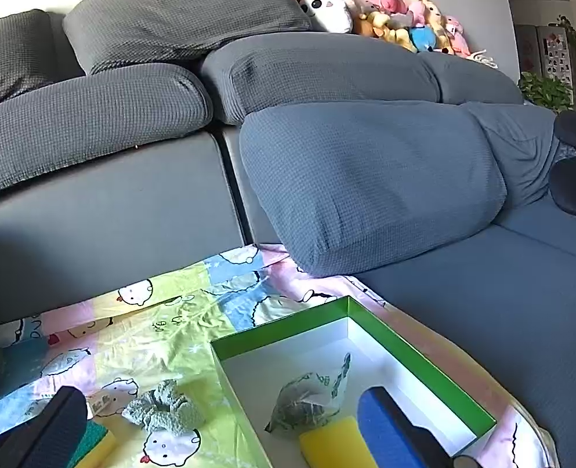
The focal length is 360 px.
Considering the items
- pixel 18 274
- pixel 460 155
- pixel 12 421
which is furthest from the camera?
pixel 460 155

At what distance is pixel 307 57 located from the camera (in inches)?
30.01

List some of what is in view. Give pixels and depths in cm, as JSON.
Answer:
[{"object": "blue-grey cushion", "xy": [372, 181], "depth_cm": 66.1}, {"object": "open green box", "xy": [418, 361], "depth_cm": 35.0}, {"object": "scrunchie", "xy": [163, 407], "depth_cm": 37.2}, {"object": "yellow sponge", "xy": [343, 463], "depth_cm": 27.7}]

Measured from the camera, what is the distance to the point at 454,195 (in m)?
0.749

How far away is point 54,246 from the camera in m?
0.595

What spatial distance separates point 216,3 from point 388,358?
813mm

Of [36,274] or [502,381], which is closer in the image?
[502,381]

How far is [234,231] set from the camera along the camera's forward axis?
2.498ft

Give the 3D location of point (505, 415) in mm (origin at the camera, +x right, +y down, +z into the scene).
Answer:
(264, 190, 317)

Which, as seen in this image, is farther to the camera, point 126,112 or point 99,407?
point 126,112

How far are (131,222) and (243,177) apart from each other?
0.838 feet

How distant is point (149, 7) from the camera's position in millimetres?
648

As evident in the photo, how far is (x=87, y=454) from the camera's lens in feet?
0.956

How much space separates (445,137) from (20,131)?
0.907 meters

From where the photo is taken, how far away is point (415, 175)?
0.708 metres

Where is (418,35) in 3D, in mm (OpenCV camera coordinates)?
(484, -712, 1065)

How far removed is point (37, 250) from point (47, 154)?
194 millimetres

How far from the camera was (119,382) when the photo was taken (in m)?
0.441
